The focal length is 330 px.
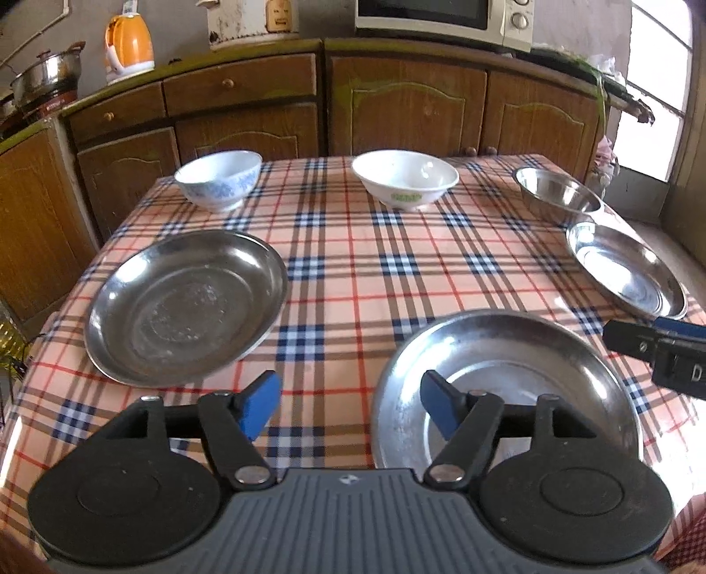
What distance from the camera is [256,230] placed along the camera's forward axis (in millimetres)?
406

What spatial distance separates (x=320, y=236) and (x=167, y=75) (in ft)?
2.080

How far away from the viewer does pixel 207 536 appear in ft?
0.133

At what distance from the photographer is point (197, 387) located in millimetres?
244

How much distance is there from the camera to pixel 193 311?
0.301 meters

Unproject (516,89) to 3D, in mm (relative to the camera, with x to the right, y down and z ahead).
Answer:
(407, -521, 609)

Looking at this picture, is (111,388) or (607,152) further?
(607,152)

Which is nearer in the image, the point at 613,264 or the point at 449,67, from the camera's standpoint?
the point at 613,264

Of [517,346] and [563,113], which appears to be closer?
[517,346]

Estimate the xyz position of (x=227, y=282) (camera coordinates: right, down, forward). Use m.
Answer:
(-0.131, -0.020, 0.332)

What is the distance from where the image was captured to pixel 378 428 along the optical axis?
191mm

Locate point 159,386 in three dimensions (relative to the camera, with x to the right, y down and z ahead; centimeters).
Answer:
(-14.6, 6.4, 21.4)

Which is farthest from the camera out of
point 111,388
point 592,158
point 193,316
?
point 592,158

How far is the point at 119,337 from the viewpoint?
0.869 feet

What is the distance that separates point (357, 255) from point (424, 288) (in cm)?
8.7

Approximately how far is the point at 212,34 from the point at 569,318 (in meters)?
1.045

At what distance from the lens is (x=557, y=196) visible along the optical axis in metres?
0.478

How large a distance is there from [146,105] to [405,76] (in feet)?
2.082

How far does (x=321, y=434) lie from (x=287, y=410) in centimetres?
3.2

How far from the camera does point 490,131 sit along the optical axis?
0.692 m

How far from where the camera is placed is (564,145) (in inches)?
27.30

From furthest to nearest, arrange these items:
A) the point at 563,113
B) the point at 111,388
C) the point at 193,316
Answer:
the point at 563,113
the point at 193,316
the point at 111,388
